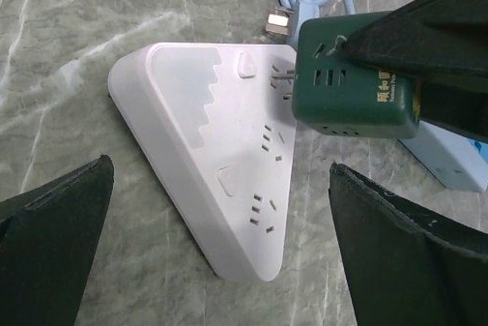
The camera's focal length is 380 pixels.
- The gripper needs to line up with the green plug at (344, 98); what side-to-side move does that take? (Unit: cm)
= right by 5.8
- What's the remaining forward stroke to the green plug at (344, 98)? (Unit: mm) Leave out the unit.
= 44
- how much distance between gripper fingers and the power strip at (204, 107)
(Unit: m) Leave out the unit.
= 0.042
